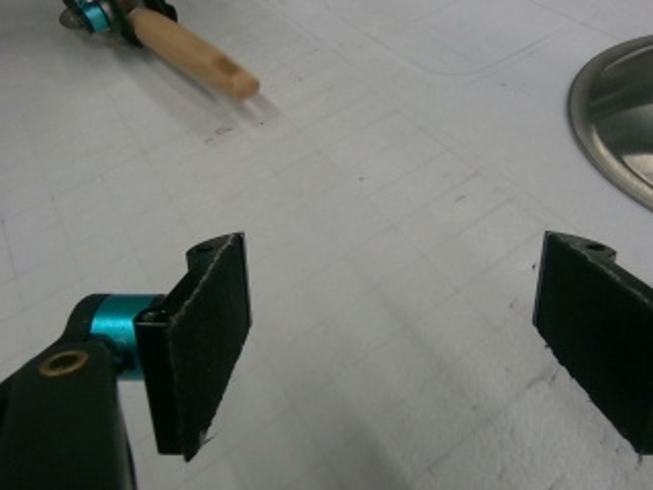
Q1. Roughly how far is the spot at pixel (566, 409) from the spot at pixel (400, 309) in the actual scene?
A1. 6.1 cm

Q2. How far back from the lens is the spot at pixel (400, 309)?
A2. 16.0 cm

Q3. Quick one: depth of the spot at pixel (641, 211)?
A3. 17.1 cm

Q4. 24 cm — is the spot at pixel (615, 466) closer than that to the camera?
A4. yes

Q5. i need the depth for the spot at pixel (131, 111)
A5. 25.7 cm

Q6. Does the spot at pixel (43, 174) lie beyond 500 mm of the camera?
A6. no

